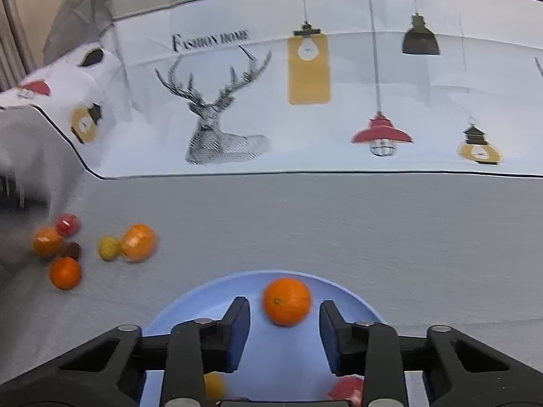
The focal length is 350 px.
In this photo, the way the grey cloth at [380, 231] must go, left or right, to reach the orange at [287, 301] is left.
In the camera's frame, moving the pale blue plate at [196, 300] to where the grey cloth at [380, 231] is takes 16.9 centimetres to the right, 5.6 centimetres up and 5.9 centimetres forward.
The yellow fruit at [215, 386], compared to the red fruit at [346, 390], appears on the left side in the image.
In this shot, the vertical image direction of the red fruit at [346, 390] with respect to the pale blue plate at [196, 300] is down.
toward the red fruit at [346, 390], the camera-relative depth direction for the grey cloth at [380, 231]: closer
The yellow fruit at [215, 386] is the target; the vertical direction the grey cloth at [380, 231] needs to travel in the image is down.
